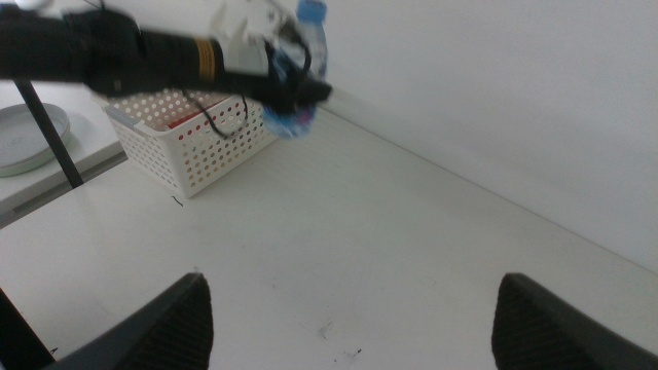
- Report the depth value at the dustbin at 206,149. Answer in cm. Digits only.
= 71.8
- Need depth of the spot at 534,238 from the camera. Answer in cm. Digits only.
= 70.5
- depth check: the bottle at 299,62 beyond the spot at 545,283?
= nope
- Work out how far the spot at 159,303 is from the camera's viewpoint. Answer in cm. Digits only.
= 9.8
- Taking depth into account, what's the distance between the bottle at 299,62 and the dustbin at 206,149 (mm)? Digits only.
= 296
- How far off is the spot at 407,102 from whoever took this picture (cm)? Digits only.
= 79.0
